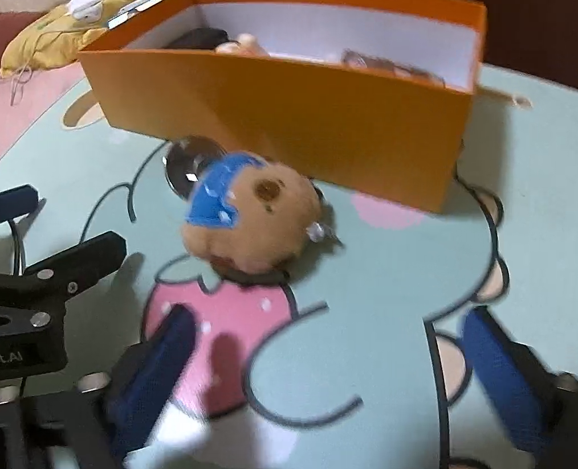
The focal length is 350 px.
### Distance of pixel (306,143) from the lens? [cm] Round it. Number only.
15

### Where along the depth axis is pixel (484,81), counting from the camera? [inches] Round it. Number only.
9

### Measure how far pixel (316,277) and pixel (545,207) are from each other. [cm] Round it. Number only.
12

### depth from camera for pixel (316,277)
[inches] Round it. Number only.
6

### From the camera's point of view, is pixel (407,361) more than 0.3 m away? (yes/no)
No

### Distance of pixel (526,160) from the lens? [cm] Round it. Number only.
17

